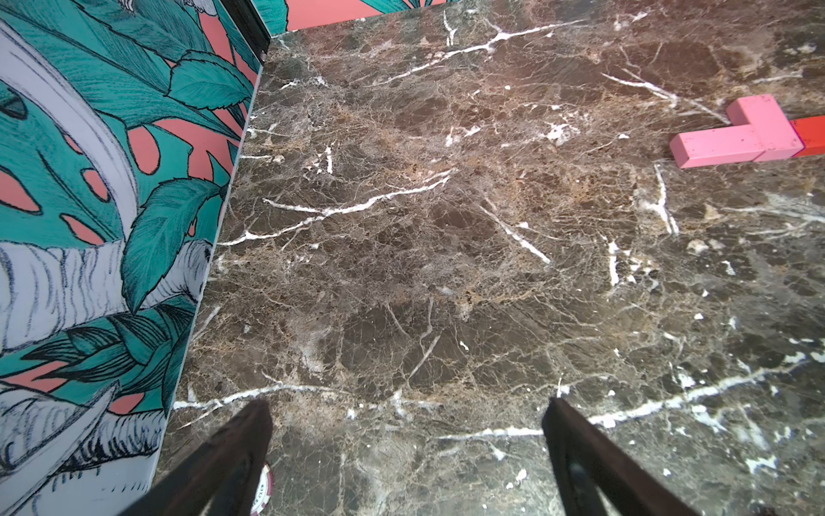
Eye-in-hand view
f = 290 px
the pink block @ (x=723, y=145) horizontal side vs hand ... Right
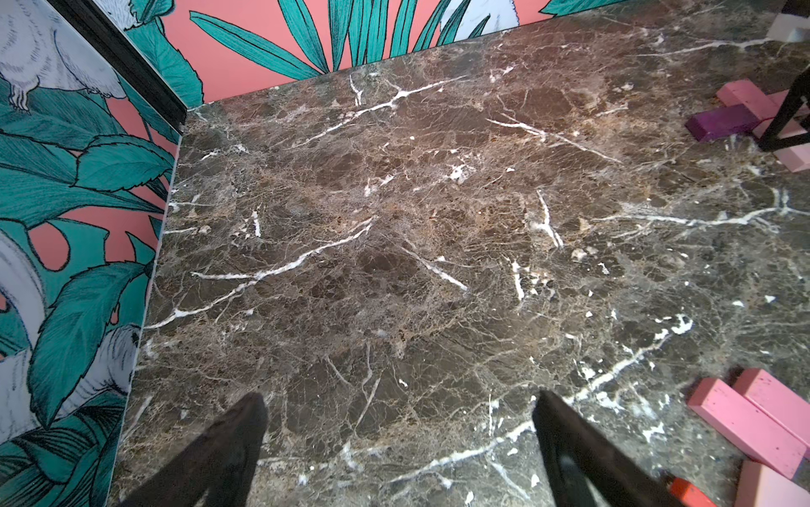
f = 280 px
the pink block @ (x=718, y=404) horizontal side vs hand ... Right
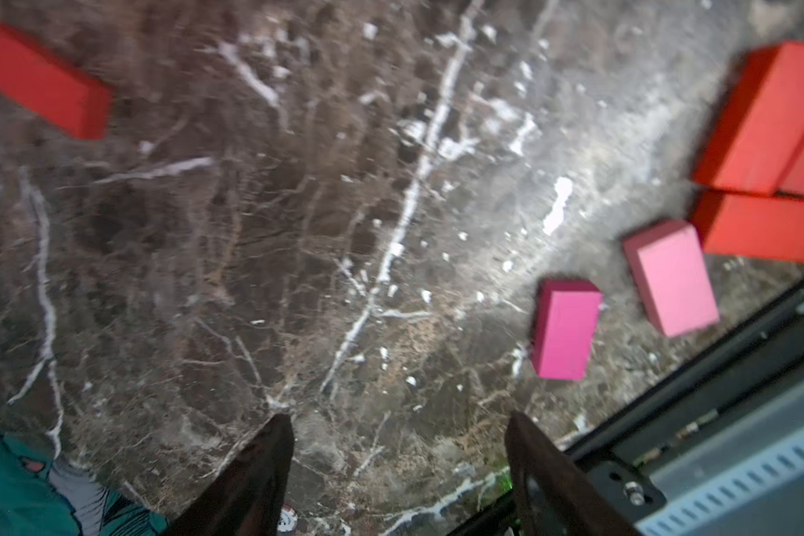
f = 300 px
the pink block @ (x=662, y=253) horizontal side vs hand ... Right
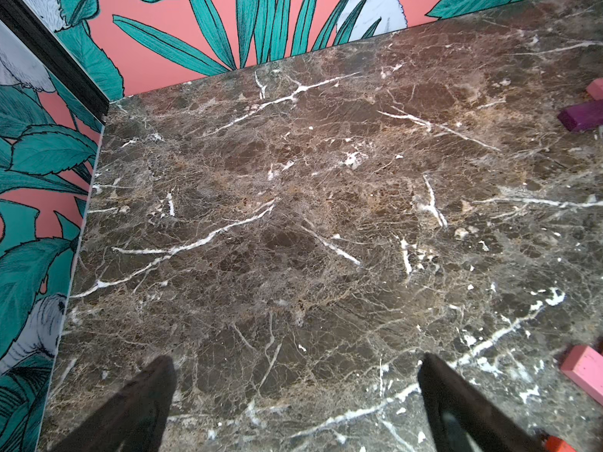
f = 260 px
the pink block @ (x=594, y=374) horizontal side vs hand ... Right
